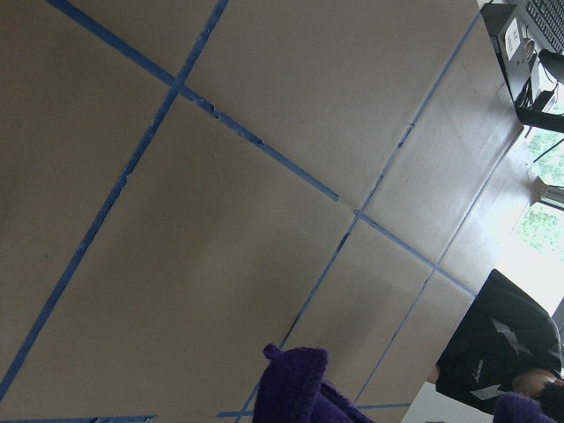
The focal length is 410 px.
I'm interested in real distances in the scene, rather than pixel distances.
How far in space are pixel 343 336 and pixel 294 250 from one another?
301 mm

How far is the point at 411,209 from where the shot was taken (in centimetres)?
80.3

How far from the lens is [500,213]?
1139mm

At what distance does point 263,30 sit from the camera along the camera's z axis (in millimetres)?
442

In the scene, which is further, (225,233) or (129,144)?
(225,233)

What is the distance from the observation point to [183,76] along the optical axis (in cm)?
40.5

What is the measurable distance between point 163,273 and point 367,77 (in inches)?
14.92

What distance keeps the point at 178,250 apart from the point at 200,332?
0.463 feet

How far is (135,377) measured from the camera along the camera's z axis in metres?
0.52

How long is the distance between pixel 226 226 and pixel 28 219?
219mm

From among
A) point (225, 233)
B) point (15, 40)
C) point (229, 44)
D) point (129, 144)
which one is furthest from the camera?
point (225, 233)

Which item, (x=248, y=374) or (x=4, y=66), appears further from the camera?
(x=248, y=374)

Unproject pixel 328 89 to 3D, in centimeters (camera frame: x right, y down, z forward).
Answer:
(6.0, -16.3, 53.6)

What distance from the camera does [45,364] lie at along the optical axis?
429 millimetres

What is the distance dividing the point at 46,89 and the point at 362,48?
0.39 metres

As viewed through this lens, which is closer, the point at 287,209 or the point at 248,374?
the point at 287,209

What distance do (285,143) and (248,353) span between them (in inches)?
13.33

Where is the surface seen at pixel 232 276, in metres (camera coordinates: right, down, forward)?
(-0.068, 0.085, 0.557)

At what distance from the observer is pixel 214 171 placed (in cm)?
47.1

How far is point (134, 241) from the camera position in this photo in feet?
1.44

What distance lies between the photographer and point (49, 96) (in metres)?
0.34

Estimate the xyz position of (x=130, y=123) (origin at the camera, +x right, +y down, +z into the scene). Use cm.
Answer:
(-14.4, -8.6, 39.0)

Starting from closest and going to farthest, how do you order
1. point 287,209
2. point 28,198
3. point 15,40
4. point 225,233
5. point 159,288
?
1. point 15,40
2. point 28,198
3. point 159,288
4. point 225,233
5. point 287,209
